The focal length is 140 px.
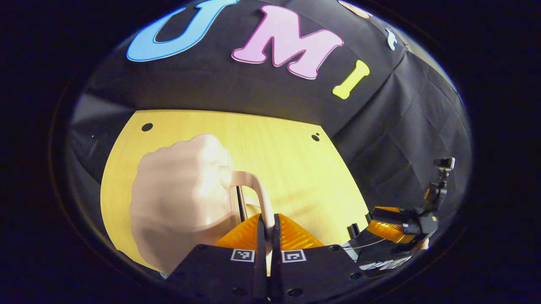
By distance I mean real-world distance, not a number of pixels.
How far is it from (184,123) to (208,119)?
106 mm

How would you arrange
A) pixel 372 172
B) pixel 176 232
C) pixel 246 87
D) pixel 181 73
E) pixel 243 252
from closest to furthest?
pixel 243 252 < pixel 176 232 < pixel 181 73 < pixel 246 87 < pixel 372 172

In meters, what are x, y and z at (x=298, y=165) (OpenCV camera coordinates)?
(0.118, 0.052, 0.548)

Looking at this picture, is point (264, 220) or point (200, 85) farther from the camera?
point (200, 85)

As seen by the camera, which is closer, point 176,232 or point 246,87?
point 176,232

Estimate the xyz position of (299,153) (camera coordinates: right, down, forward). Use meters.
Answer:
(0.134, -0.004, 0.598)

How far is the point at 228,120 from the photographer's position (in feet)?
1.791

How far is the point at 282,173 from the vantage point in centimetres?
49.3

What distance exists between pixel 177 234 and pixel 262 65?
1.680 feet

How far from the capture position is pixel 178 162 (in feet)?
0.430

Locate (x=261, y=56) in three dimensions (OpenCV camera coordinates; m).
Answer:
(-0.026, -0.353, 0.324)

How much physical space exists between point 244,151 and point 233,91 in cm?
26.2

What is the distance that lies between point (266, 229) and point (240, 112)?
0.553m

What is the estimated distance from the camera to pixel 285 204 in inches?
16.40

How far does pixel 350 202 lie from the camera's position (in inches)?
20.69

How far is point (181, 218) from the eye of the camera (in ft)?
0.326

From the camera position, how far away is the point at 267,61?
1.138 ft

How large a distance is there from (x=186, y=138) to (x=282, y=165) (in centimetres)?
39.6

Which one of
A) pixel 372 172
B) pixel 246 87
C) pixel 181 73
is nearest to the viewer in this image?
pixel 181 73

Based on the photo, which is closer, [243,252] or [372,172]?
[243,252]

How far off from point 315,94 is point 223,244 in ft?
2.149

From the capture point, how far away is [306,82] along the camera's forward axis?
0.466 meters

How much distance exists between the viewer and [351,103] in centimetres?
62.5
